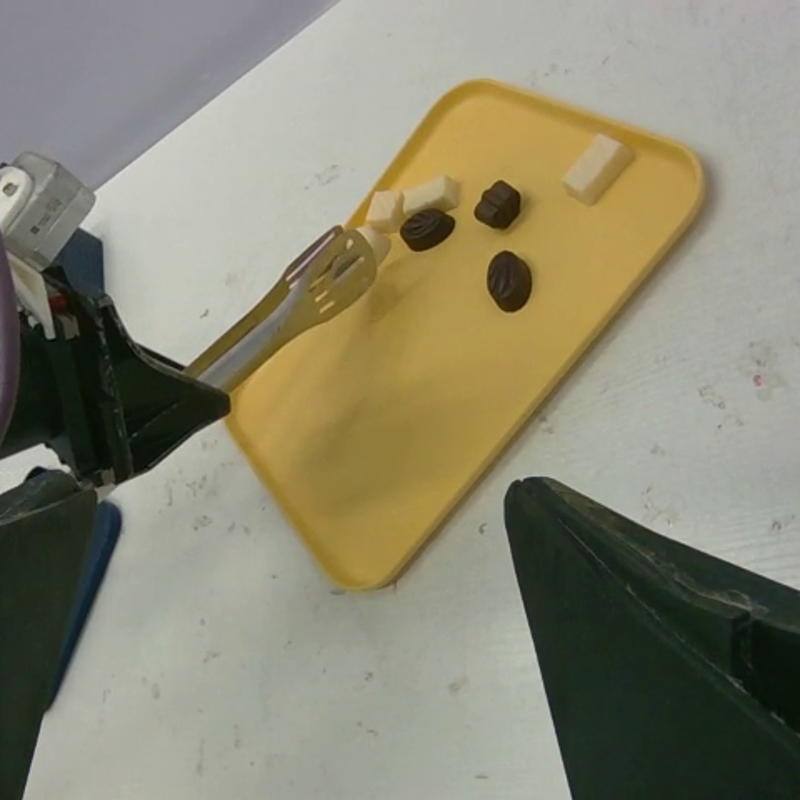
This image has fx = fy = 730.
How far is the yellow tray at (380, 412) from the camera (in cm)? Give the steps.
Actual size ~ 30.9 cm
Edges: (282, 505), (600, 117)
Apparent size = sqrt((600 - 282)**2 + (505 - 117)**2) = 502 px
Depth = focal length * actual size / apparent size = 730 * 30.9 / 502 = 44.9 cm
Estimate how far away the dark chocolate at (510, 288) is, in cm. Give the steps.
Actual size ~ 3.5 cm
Edges: (510, 252), (510, 312)
Apparent size = 312 - 252 = 60 px
Depth = focal length * actual size / apparent size = 730 * 3.5 / 60 = 42.6 cm
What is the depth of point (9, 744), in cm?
11.2
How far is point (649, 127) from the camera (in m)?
0.40
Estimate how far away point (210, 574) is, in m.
0.52
